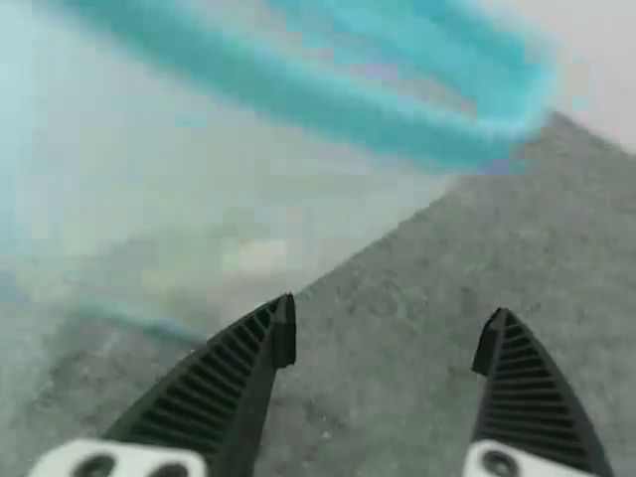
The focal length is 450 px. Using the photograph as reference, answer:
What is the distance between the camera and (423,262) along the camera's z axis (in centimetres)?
29.1

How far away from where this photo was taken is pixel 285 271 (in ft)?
0.900

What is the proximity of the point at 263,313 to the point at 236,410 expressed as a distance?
0.118 feet

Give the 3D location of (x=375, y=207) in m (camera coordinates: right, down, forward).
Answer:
(0.032, -0.022, 0.303)

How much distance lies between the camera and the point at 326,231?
0.289 metres

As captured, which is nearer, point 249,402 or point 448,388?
point 249,402

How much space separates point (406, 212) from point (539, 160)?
11.7 cm

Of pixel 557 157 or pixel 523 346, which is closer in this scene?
pixel 523 346

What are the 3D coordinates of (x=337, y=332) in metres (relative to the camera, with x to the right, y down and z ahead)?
(0.005, 0.055, 0.264)

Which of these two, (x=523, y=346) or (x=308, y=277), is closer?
(x=523, y=346)

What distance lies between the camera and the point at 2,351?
229mm

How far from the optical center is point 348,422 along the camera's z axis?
245 millimetres

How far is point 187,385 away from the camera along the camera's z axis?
9.5 cm

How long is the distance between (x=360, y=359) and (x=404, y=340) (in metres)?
0.030

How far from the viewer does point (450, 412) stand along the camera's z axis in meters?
0.254

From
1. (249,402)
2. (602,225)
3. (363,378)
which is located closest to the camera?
(249,402)

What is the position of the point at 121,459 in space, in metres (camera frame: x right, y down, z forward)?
(-0.033, 0.035, 0.072)

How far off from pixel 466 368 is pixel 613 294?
0.120 metres

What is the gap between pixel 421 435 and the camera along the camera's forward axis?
24.7cm

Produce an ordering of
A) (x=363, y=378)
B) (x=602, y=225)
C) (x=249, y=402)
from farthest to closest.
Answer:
(x=602, y=225) → (x=363, y=378) → (x=249, y=402)

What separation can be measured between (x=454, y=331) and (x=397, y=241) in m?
0.066

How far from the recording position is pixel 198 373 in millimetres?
99

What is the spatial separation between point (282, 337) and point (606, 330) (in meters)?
0.256
